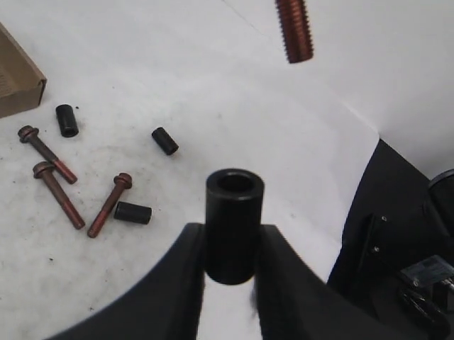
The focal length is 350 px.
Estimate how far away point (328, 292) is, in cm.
7.8
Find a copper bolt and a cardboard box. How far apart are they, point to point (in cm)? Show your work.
Copper bolt: pixel (123, 180), depth ≈ 37.0 cm
Cardboard box: pixel (23, 81), depth ≈ 38.0 cm
Offset in the image plane ≈ 15.3 cm
Depth offset = 38.0 − 37.0 = 1.0 cm
Distance = √(offset in the image plane² + depth offset²) = √(15.3² + 1.0²) = 15.3 cm
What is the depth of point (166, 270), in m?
0.08
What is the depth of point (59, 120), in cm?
38.2
